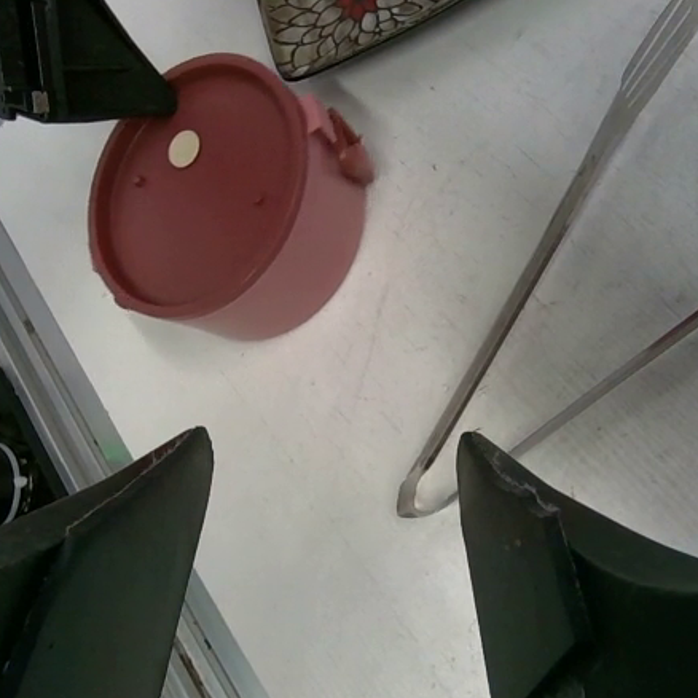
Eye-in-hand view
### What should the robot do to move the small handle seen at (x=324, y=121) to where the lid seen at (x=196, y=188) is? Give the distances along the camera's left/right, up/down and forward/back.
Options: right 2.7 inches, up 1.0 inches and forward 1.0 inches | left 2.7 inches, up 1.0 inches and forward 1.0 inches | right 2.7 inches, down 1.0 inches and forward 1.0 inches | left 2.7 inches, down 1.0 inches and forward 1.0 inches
left 2.7 inches, down 1.0 inches and forward 1.0 inches

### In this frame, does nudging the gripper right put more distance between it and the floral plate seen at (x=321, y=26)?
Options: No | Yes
Yes

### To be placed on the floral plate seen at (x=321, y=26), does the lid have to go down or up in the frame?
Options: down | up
up

